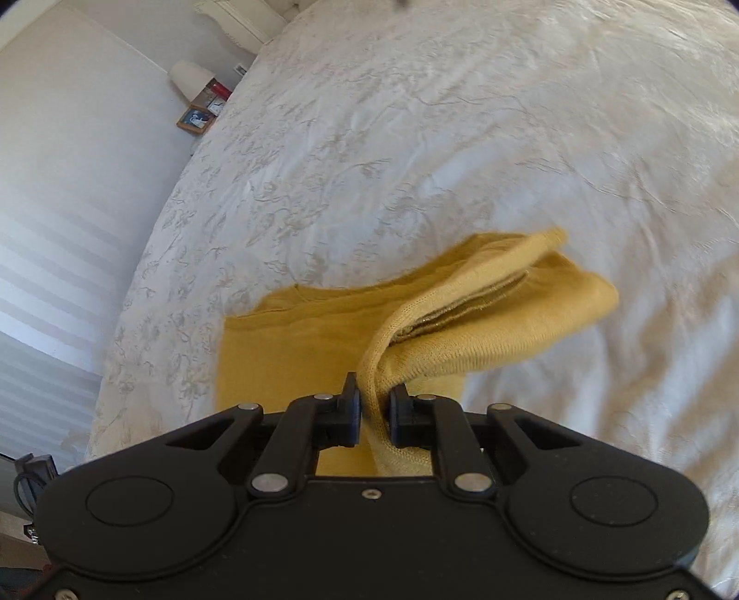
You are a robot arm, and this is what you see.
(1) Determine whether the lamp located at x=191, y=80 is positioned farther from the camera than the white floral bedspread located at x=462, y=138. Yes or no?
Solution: yes
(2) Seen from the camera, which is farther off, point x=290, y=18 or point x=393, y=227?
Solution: point x=290, y=18
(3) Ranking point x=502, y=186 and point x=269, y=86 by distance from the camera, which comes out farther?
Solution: point x=269, y=86
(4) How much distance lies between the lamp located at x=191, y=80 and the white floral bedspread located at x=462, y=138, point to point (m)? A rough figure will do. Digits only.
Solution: 1.81
